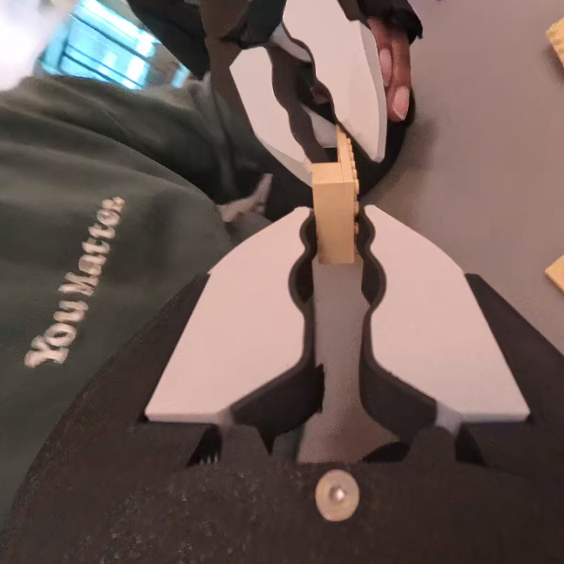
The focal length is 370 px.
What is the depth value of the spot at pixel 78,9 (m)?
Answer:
4.877 m
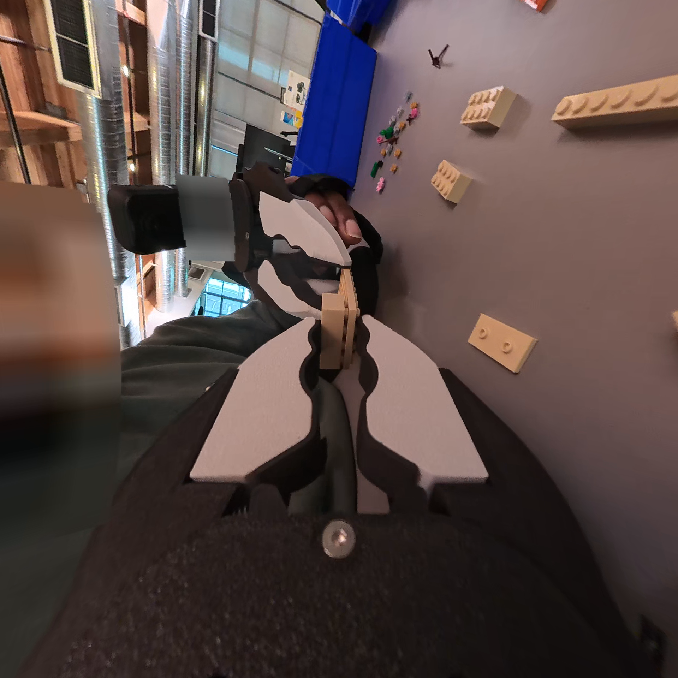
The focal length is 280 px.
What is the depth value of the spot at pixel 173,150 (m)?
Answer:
4.936 m
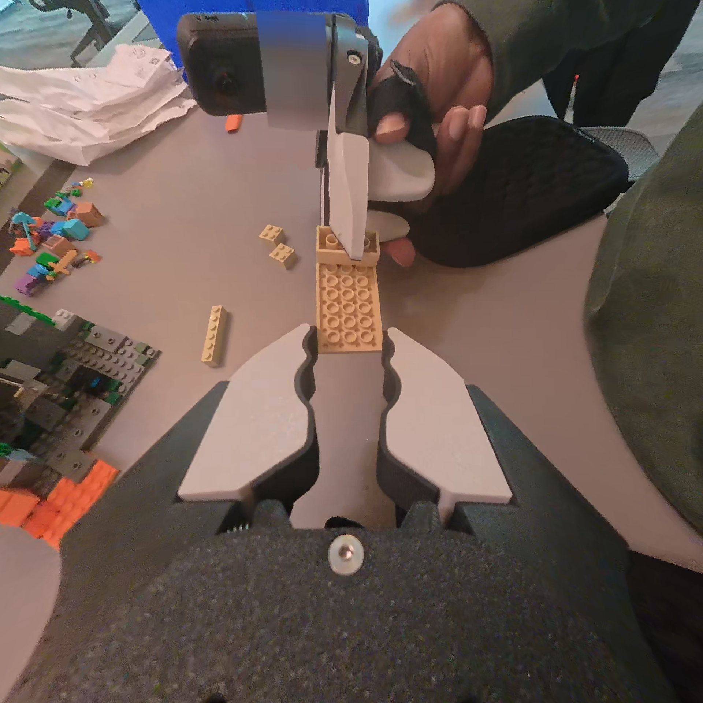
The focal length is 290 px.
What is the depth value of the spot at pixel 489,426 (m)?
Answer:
0.079 m
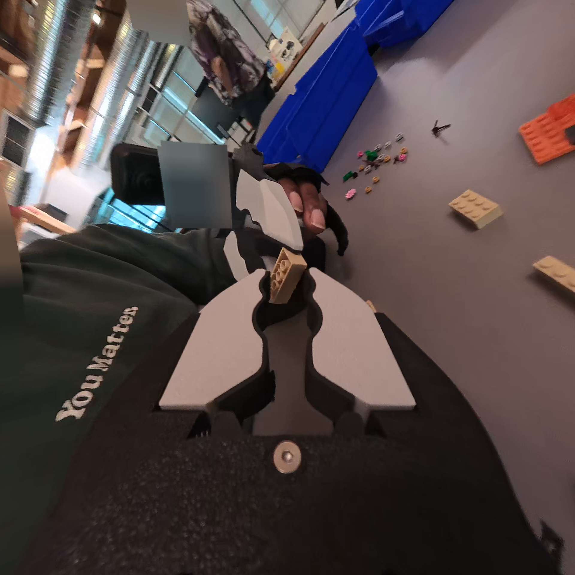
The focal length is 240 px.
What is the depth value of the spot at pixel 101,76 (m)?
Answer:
4.392 m
